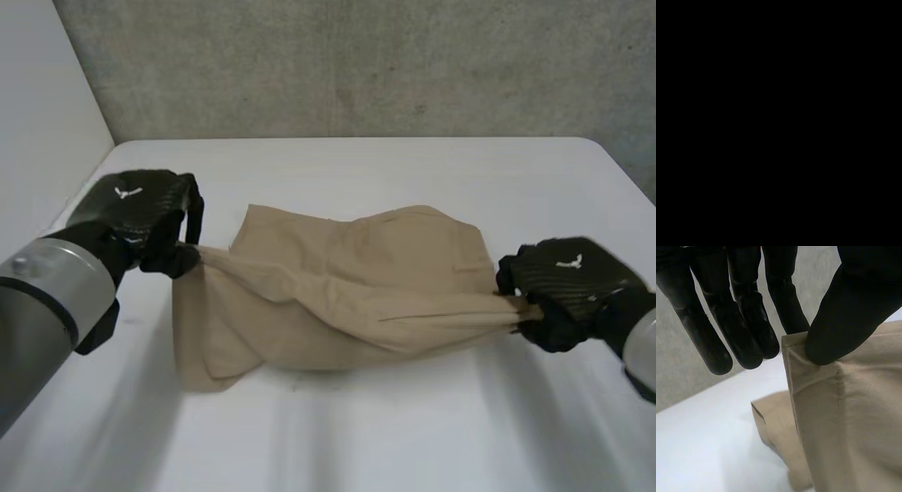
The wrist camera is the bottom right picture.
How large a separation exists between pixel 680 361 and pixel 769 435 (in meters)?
0.47

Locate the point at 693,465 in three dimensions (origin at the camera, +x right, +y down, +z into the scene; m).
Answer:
(-0.167, 0.190, 0.385)

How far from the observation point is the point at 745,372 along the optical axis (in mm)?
755

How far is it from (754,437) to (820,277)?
67.5 centimetres

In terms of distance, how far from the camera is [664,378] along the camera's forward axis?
0.67 metres

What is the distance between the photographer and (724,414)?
20.44 inches

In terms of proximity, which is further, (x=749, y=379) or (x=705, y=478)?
(x=749, y=379)

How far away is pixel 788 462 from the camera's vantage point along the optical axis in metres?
0.32

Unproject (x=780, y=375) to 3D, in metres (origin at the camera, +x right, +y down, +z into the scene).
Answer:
(0.004, 0.022, 0.626)

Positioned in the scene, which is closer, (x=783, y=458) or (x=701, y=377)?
(x=783, y=458)

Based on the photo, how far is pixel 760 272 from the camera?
2.317ft

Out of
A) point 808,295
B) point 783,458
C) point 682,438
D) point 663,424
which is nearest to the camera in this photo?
point 783,458

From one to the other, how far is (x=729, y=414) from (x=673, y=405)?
312 mm

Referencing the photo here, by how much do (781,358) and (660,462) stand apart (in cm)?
49.1

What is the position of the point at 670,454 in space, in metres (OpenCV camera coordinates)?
(-0.248, 0.196, 0.445)

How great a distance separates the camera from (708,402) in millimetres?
622

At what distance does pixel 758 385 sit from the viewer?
61.6cm

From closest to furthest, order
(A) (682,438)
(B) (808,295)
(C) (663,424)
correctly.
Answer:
(A) (682,438) < (C) (663,424) < (B) (808,295)

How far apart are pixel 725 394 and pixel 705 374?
0.15m

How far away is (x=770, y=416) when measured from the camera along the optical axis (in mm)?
423

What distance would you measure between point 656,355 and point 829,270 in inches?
28.29

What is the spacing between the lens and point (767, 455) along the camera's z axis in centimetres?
34.7

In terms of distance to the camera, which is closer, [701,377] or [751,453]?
[751,453]
